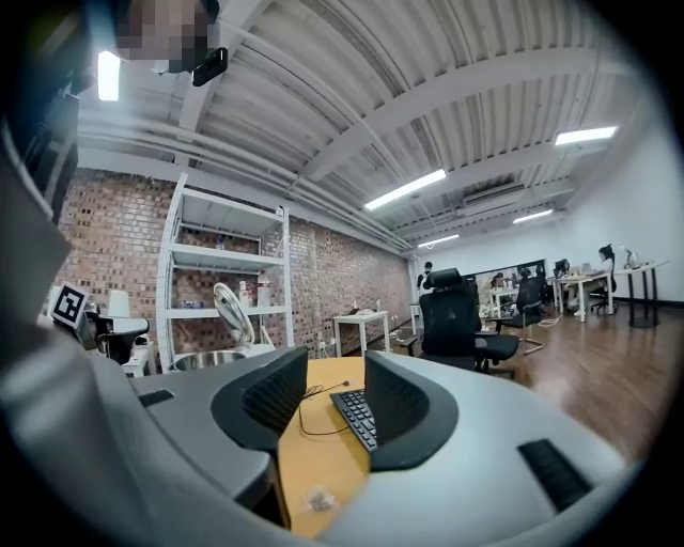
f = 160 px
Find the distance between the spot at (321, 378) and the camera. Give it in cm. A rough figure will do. About 55 centimeters
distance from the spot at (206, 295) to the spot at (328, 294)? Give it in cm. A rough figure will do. About 167 centimeters
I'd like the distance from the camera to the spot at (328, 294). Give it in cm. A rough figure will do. About 254 centimeters
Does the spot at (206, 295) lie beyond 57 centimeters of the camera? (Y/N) Y
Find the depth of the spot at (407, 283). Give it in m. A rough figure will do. About 5.27 meters
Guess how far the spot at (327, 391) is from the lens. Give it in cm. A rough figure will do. About 46 centimeters
